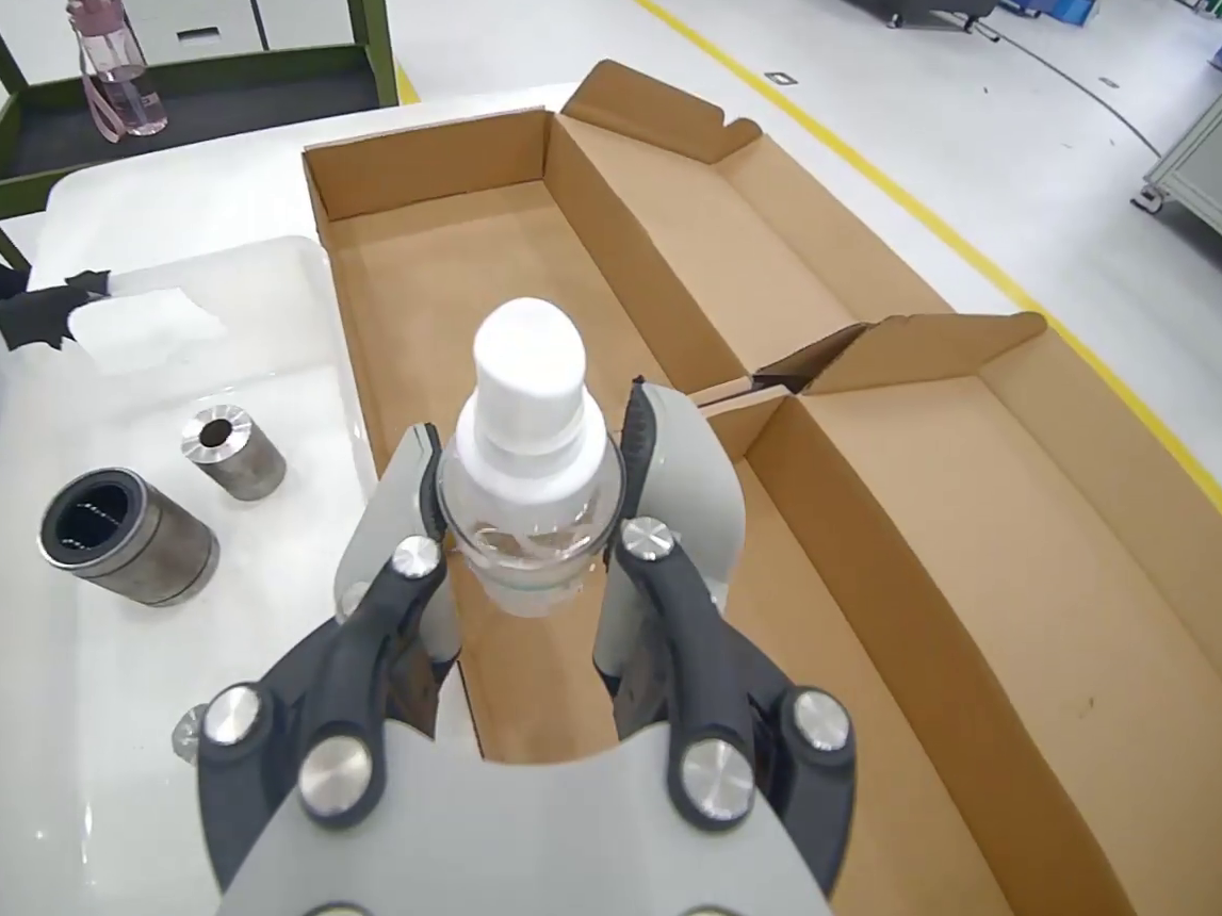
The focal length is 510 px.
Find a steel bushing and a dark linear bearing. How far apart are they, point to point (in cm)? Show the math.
Steel bushing: pixel (230, 450), depth ~ 27.1 cm
Dark linear bearing: pixel (124, 540), depth ~ 22.3 cm
Difference in the image plane ~ 4.4 cm
Depth difference = 27.1 - 22.3 = 4.8 cm
Total distance = sqrt(difference in the image plane**2 + depth difference**2) = sqrt(4.4**2 + 4.8**2) = 6.5 cm
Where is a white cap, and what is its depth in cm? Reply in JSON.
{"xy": [530, 349], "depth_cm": 7.5}
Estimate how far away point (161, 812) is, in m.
0.226
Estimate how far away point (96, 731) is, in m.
0.240
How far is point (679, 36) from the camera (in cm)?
219.8
